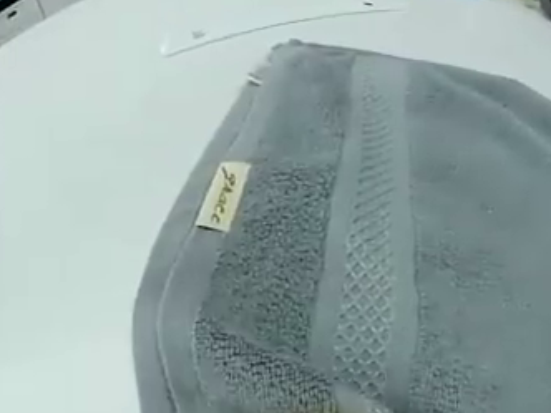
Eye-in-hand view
The grey towel at (473, 257) closer than 70mm to the lens?
Answer: no
What's the depth of the small cream label at (224, 196) in this frame? (in millimetres) Number only.
Answer: 168
what is distance of the point at (229, 10) to the camera
(in millimetres) Number only.
Answer: 378
What's the z-distance of the point at (312, 188) from the camera? (in millimetres) Number only.
Answer: 161
Report the point-to-point distance between the grey towel at (473, 257) and the small cream label at (224, 196). (in millimetres) Number only.
Answer: 117
Find the depth of the point at (83, 178). (in millimetres) Number only.
Answer: 210
